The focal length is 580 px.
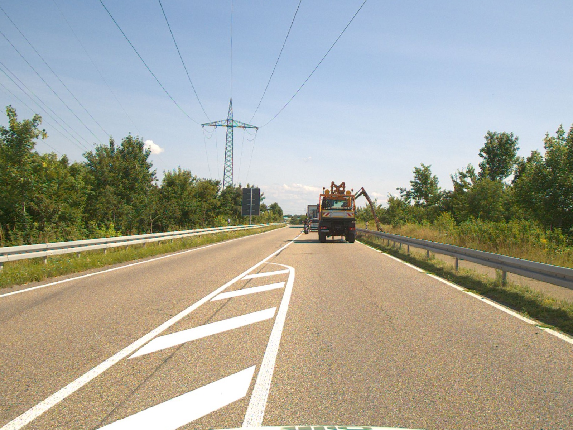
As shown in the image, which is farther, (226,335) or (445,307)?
(445,307)

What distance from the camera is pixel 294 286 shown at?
12892mm

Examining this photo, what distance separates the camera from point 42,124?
77.1 feet

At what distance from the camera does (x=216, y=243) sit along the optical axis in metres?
31.8

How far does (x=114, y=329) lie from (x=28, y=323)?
4.26 feet

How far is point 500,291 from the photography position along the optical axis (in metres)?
11.5

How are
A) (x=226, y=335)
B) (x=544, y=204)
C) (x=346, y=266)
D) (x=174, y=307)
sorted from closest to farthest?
(x=226, y=335)
(x=174, y=307)
(x=346, y=266)
(x=544, y=204)

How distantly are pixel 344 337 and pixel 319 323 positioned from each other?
2.93 ft

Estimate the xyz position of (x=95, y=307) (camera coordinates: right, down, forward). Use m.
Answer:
(-3.20, 1.47, 9.73)

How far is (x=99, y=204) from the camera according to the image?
158ft

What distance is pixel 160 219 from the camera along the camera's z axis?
53.5 metres

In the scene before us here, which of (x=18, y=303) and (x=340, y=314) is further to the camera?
(x=18, y=303)

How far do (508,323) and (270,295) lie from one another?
4649 mm

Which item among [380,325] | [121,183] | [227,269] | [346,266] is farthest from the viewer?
[121,183]

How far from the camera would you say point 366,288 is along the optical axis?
12.5m

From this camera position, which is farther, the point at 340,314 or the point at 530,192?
the point at 530,192

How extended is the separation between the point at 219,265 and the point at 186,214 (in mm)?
38389

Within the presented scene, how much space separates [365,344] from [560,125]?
27.9 metres

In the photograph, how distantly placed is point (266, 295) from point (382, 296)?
7.49 feet

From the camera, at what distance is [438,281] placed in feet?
45.9

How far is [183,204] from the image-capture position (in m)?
55.9

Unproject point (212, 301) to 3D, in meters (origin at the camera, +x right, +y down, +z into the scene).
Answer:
(-1.35, 1.49, 10.50)

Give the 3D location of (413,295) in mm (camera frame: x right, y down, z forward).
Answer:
(2544, 1526, 11554)
